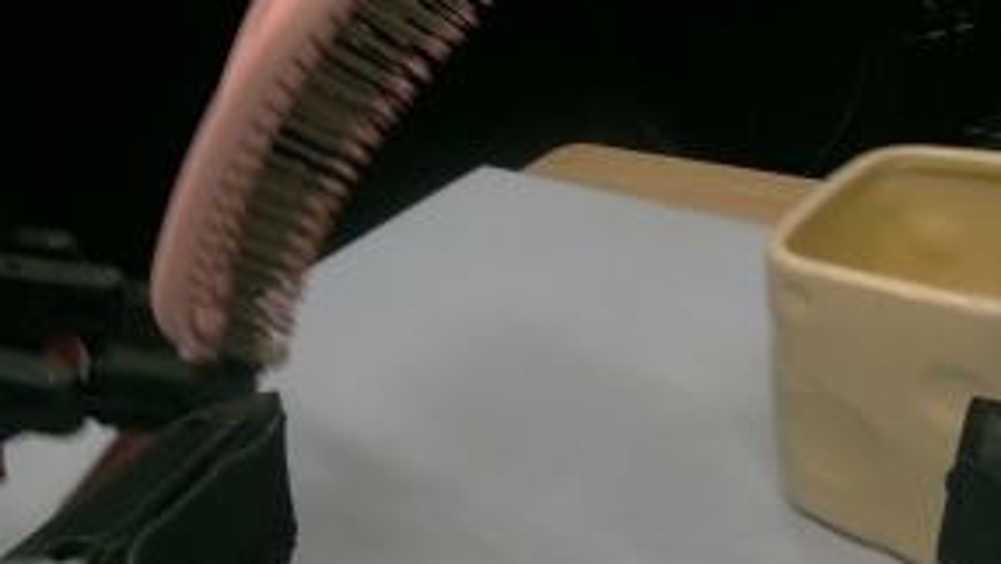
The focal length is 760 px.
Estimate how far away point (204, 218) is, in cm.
16.2
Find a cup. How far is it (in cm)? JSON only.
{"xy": [953, 257], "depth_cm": 26.0}
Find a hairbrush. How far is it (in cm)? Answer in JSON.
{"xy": [344, 36], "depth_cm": 15.4}
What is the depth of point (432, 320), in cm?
45.9
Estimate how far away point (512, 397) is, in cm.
38.1
